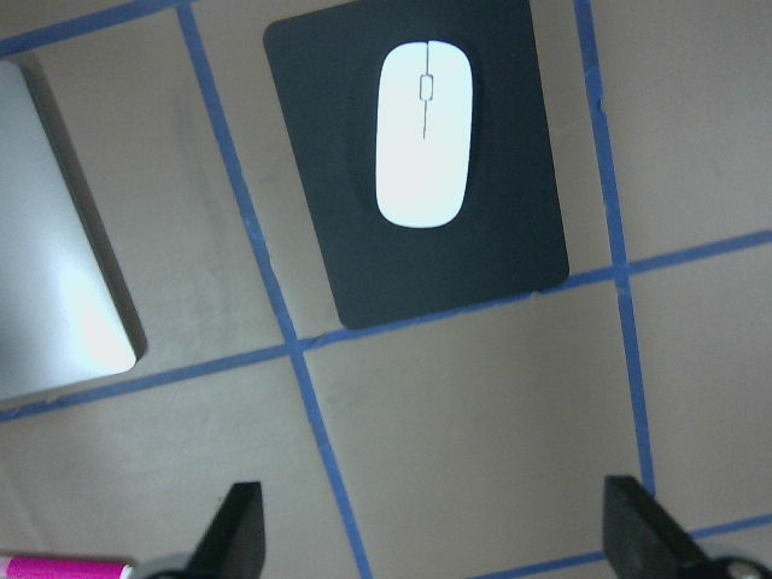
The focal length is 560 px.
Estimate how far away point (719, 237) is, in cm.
38.6
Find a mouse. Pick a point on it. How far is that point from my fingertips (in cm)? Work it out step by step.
Where the fingertips would meet: at (429, 491), depth: about 16.0 cm
Mouse: at (425, 87), depth: about 33.9 cm
Ahead = object depth - fingertip depth = 33.9 - 16.0 = 17.9 cm
Right of the fingertips: about 1.0 cm
Down from the fingertips: about -18.0 cm
Straight-line distance = sqrt(ahead^2 + right^2 + down^2) = sqrt(17.9^2 + 1.0^2 + (-18.0)^2) = 25.4 cm
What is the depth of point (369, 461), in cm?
43.3
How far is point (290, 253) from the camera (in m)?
0.387
